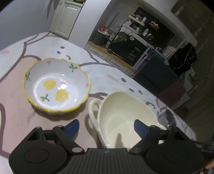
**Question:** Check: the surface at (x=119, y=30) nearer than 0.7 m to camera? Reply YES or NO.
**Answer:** NO

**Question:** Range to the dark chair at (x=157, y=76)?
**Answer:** 1.0 m

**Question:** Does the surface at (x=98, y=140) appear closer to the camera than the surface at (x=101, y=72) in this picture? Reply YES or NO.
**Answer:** YES

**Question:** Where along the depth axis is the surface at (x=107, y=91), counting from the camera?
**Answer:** 0.3 m

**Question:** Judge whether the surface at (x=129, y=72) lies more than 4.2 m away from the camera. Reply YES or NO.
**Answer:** NO

